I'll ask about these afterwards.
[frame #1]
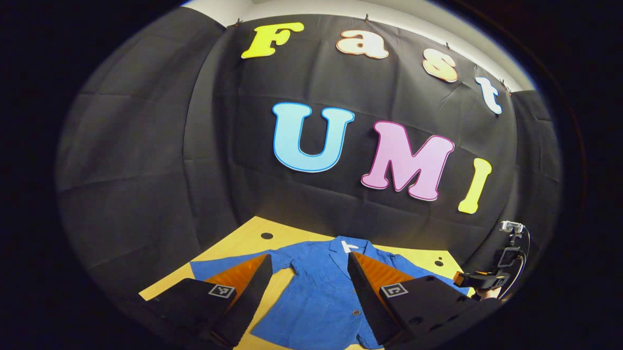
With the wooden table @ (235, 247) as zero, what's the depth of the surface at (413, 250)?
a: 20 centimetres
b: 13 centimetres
b
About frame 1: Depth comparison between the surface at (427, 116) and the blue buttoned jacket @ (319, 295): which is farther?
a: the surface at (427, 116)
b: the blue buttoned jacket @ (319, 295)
a
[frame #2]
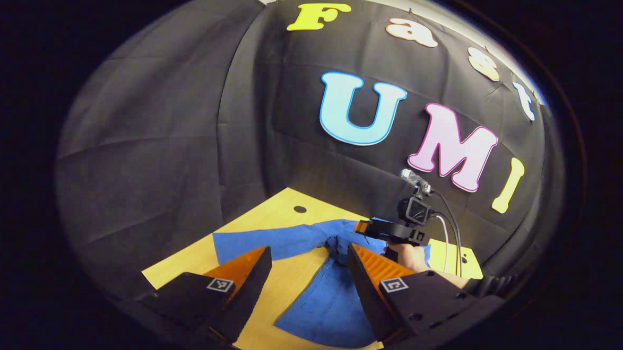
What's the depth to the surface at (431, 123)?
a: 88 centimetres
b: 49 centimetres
b
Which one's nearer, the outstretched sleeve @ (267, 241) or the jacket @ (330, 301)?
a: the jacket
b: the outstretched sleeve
a
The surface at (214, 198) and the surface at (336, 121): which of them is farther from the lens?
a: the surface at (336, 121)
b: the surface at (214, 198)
b
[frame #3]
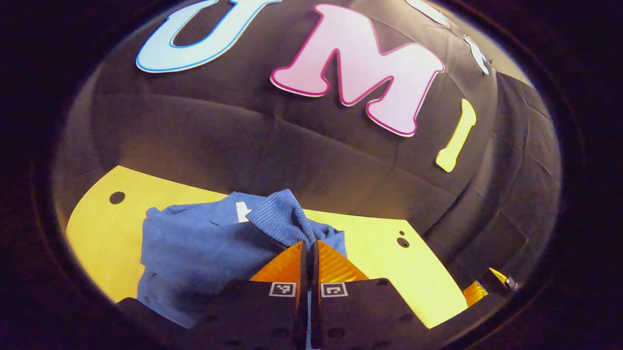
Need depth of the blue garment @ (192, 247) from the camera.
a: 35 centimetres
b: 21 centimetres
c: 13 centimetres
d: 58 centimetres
b
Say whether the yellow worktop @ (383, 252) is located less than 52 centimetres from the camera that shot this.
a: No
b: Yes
b
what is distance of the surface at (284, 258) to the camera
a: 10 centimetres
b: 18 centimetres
a
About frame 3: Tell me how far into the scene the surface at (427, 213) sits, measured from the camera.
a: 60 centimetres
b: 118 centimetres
a
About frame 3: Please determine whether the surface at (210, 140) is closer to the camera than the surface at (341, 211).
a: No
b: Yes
b
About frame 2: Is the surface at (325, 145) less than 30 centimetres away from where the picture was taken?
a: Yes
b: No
b
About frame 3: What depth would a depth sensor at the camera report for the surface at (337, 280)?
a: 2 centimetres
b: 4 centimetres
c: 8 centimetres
c
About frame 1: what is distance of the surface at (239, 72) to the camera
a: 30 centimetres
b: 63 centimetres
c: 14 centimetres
b
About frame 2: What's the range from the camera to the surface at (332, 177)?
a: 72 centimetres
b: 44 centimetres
a
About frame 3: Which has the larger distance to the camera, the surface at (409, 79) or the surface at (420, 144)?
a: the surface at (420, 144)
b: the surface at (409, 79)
a
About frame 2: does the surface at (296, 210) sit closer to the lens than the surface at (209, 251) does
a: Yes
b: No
b
